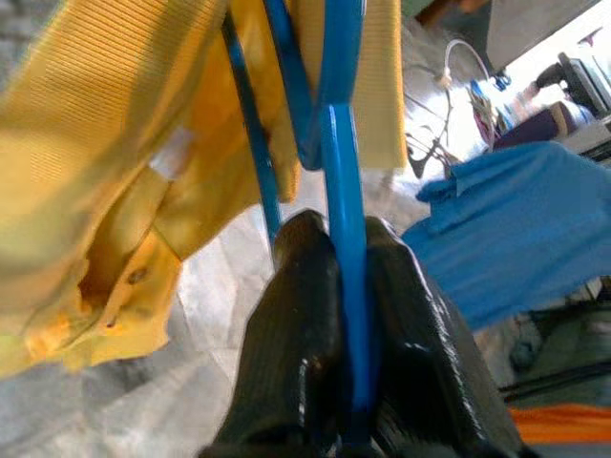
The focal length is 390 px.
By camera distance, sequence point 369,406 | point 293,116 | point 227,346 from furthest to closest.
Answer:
1. point 227,346
2. point 293,116
3. point 369,406

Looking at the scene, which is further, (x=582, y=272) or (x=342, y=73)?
(x=582, y=272)

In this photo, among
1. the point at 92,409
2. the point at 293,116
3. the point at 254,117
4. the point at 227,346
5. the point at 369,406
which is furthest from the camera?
the point at 227,346

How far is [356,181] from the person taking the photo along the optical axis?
76 mm

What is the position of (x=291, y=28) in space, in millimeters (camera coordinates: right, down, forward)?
(-4, -53, 105)

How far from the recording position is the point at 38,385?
70.0 centimetres

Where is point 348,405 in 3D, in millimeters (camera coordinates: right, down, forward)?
(7, 31, 65)

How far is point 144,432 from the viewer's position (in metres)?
0.763

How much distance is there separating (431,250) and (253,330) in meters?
0.735

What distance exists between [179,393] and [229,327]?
0.593 ft

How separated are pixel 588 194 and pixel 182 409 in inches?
34.20

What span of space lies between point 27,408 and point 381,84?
847 millimetres

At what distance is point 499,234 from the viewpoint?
70.5cm

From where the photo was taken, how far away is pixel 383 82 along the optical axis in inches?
4.18

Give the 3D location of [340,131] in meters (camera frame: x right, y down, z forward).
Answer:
(0.007, -0.019, 0.078)

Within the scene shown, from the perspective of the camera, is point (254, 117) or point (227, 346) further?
point (227, 346)

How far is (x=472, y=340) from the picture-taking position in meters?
0.064

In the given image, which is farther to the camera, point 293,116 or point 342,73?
point 293,116

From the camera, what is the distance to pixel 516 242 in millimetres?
717

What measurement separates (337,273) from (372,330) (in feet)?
0.039

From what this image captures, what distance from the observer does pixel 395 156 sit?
13.0 centimetres

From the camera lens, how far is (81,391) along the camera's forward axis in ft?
2.413
